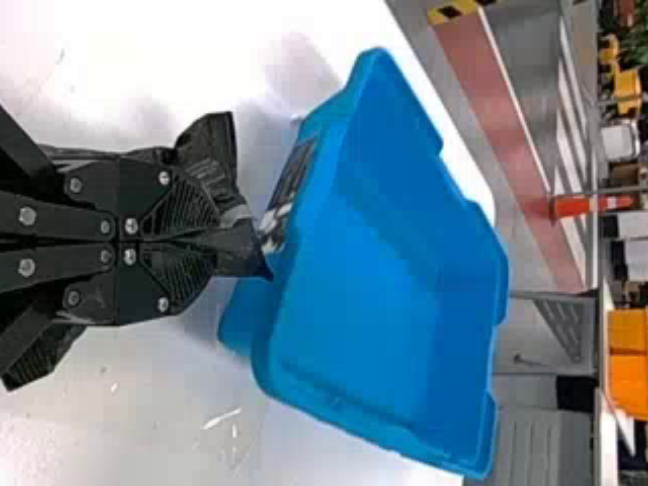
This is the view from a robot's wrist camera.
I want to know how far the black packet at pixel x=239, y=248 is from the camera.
Roughly 168 mm.
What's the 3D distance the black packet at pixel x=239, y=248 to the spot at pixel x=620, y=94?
Roughly 10134 mm.
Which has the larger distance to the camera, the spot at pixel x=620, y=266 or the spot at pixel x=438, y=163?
The spot at pixel x=620, y=266.
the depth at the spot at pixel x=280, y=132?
Roughly 327 mm.
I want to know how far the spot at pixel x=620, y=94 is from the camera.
Roughly 7995 mm.
